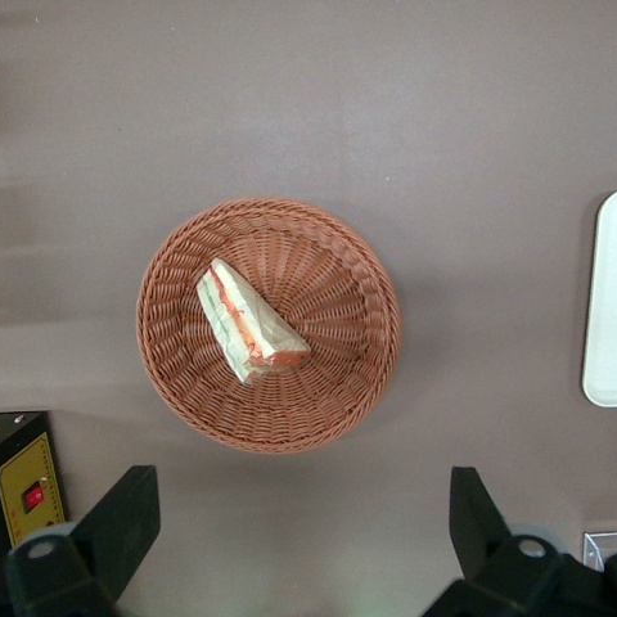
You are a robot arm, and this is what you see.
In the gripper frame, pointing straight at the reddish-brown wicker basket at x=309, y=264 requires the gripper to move up.
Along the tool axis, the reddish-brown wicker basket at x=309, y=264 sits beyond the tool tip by 0.421 meters.
